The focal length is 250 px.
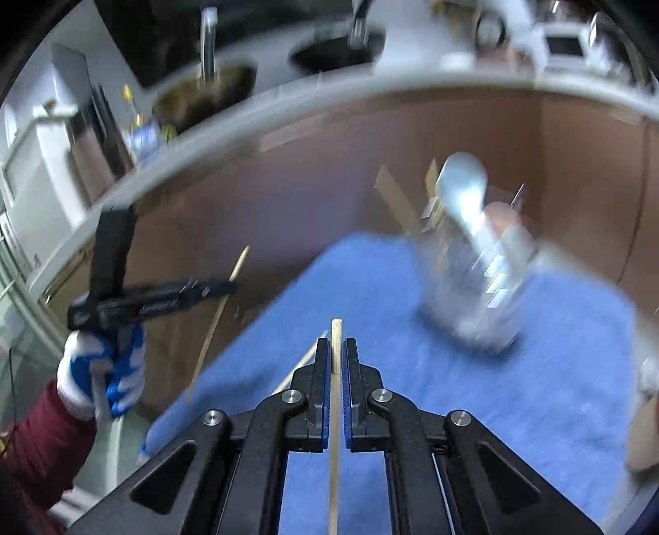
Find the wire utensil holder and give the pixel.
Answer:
(482, 288)

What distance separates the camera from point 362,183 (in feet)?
1.492

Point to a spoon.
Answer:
[461, 189]

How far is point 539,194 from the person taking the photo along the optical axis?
0.664 m

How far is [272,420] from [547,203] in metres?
1.119

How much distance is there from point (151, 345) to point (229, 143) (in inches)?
17.70

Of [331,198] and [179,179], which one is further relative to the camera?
[331,198]

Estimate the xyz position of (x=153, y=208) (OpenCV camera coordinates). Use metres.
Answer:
(-0.310, -0.123, 0.342)

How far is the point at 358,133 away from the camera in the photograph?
1.322ft

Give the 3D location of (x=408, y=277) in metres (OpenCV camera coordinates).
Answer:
(0.112, -0.005, 0.378)

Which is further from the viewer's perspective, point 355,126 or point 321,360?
point 355,126

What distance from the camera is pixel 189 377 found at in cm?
52.0

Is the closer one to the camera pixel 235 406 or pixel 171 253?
pixel 235 406

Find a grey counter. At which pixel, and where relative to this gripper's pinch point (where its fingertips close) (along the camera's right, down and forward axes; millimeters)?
(329, 94), offset (-9, -351, 219)

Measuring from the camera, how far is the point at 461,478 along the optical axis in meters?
0.045

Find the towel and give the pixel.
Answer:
[473,410]

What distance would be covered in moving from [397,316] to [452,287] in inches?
4.55

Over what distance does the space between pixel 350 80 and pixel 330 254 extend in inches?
13.36

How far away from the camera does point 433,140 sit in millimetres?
451

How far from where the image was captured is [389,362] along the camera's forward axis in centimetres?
27.5

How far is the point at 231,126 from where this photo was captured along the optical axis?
0.326m
